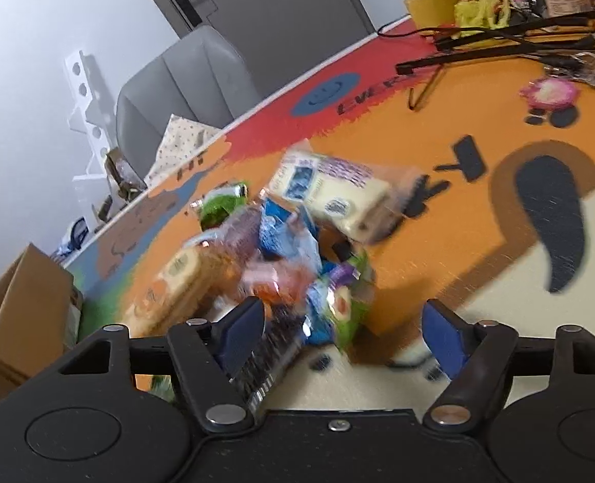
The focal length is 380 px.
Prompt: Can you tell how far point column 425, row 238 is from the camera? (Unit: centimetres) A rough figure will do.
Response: 21 cm

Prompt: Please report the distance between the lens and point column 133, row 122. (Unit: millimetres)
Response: 1056 mm

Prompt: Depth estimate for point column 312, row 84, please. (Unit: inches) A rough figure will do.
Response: 20 in

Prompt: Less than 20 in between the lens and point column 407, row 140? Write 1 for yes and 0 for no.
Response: 1

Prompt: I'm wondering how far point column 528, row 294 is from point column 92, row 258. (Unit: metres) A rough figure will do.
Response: 0.57 m

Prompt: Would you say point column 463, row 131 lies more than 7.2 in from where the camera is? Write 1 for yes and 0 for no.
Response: 1

